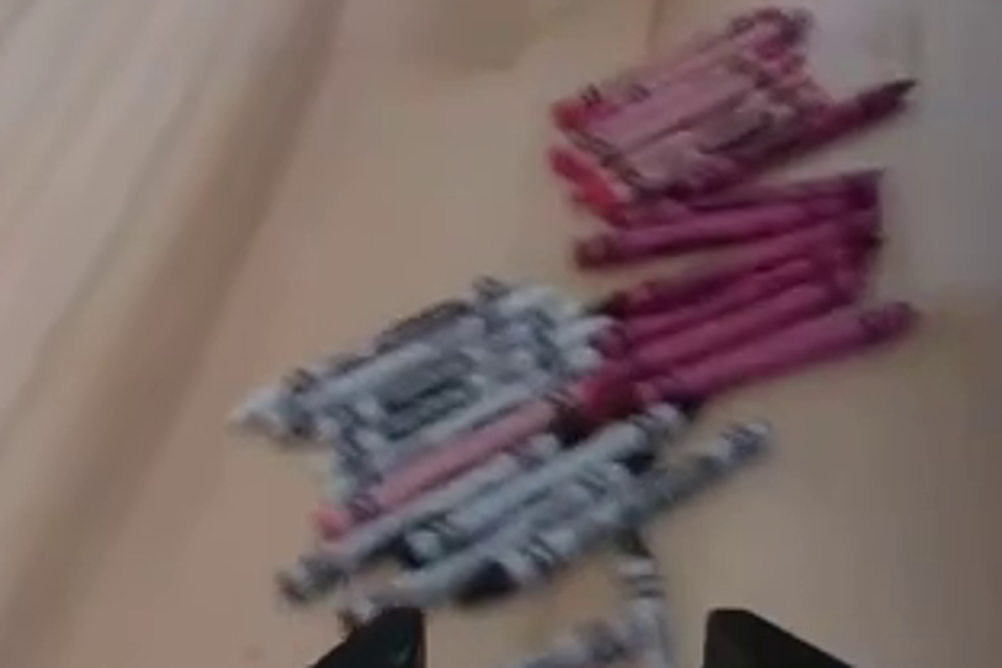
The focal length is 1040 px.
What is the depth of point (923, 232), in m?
0.30
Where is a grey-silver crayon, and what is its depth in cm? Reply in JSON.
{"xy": [448, 534], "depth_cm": 26.1}
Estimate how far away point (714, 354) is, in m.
0.29
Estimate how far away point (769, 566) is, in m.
0.25
